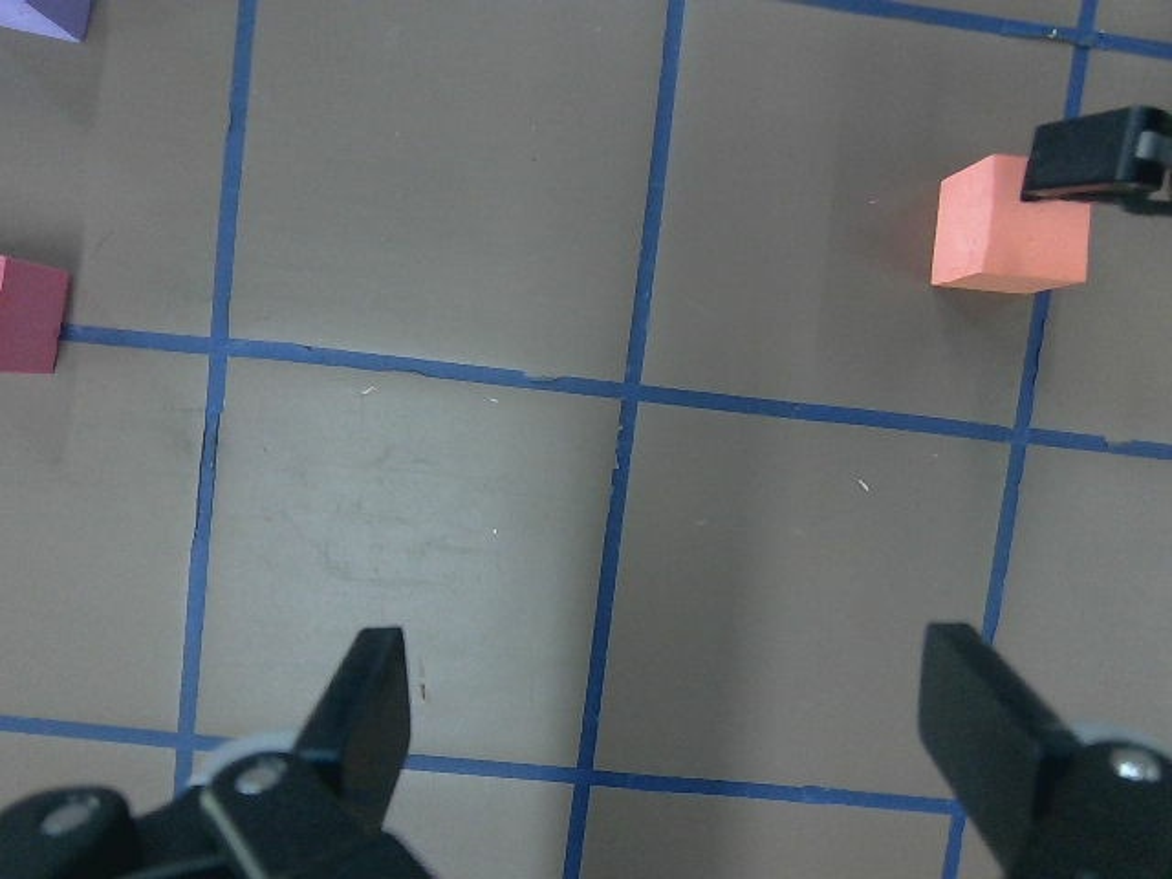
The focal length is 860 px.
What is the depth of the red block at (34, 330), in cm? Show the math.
True size: about 6.0 cm
Edges: (34, 264), (34, 372)
Apparent size = 372 - 264 = 108 px
Depth = focal length * true size / apparent size = 860 * 6.0 / 108 = 47.8 cm
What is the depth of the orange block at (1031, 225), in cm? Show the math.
True size: about 7.8 cm
Edges: (938, 218), (1087, 230)
Apparent size = sqrt((1087 - 938)^2 + (230 - 218)^2) = 149 px
Depth = focal length * true size / apparent size = 860 * 7.8 / 149 = 45.0 cm
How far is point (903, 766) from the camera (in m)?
0.536
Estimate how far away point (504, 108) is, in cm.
49.0
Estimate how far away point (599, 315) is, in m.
0.503
